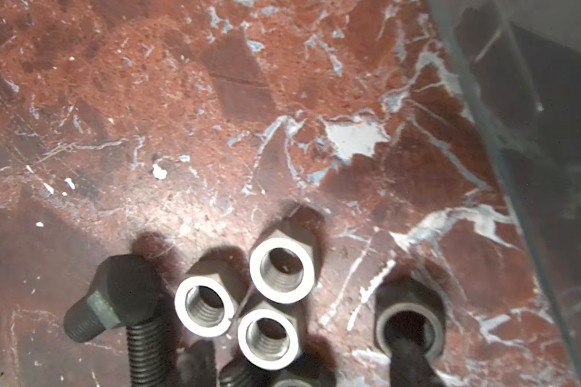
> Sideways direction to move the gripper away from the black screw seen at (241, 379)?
Right
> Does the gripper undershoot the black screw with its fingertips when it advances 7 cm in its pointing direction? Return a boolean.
False
